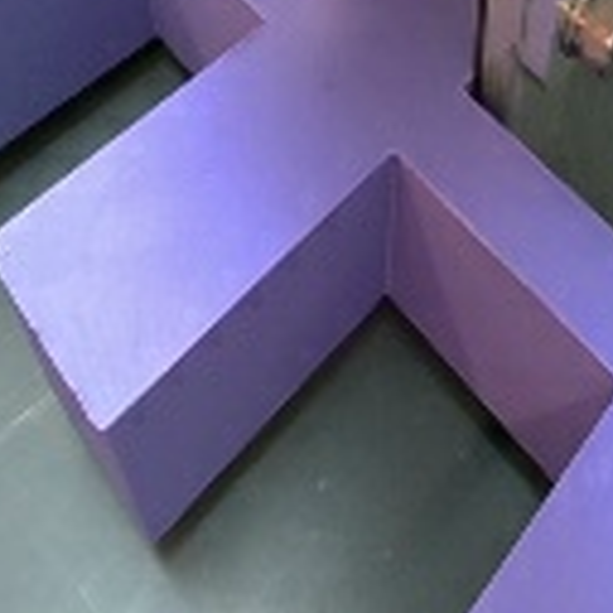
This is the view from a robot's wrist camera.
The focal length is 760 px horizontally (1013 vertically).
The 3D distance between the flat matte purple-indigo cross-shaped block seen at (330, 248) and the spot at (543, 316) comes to 1.3 inches.
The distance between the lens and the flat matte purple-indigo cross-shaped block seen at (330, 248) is 4.7 inches.
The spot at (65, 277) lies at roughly 4.4 inches from the camera.
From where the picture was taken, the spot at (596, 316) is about 4.1 inches away.
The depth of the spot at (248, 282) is 4.3 inches.
